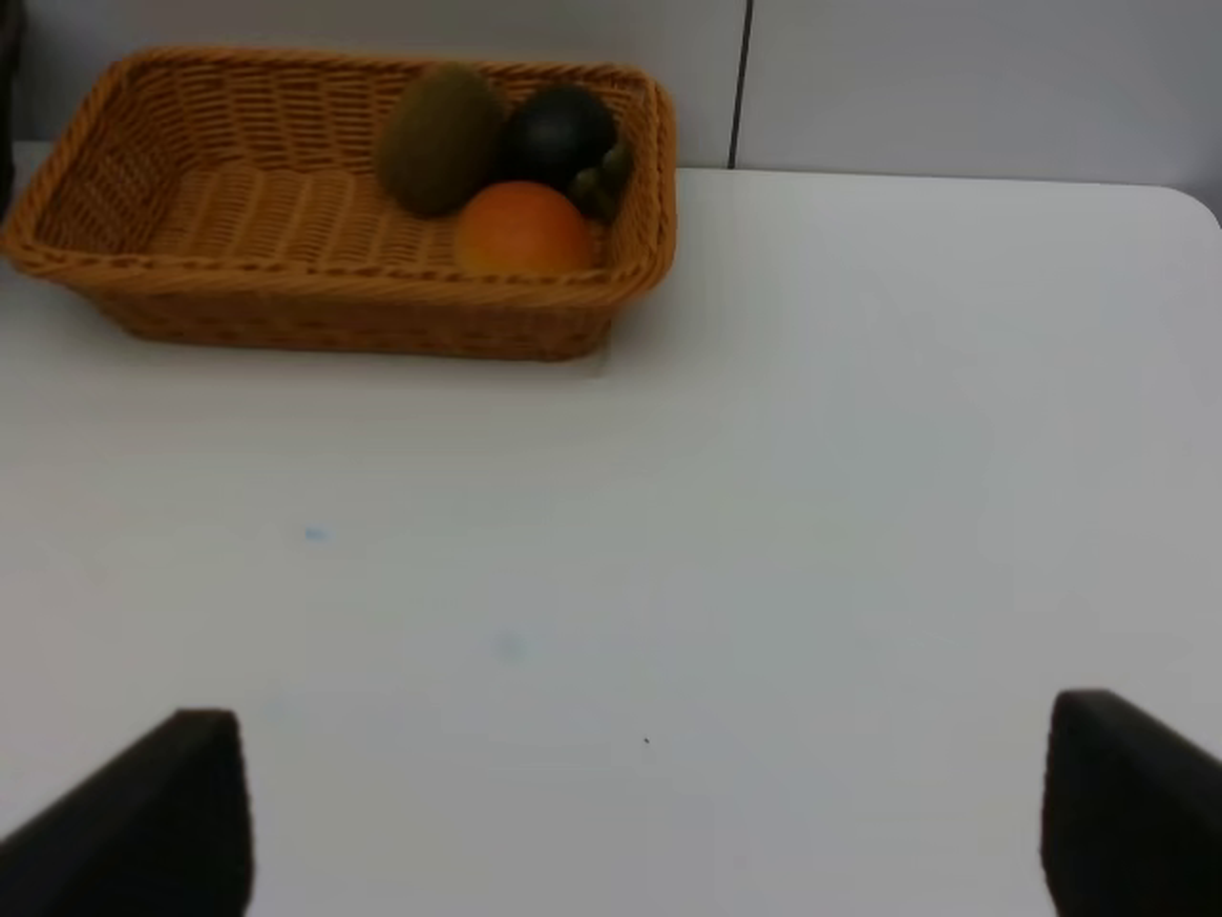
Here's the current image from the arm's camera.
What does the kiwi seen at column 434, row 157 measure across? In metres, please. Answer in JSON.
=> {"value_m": 0.06}
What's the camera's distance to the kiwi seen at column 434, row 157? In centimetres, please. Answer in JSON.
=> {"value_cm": 66}
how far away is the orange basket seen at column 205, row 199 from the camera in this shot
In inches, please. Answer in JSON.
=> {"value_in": 28}
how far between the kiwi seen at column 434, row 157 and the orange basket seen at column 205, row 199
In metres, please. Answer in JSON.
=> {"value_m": 0.15}
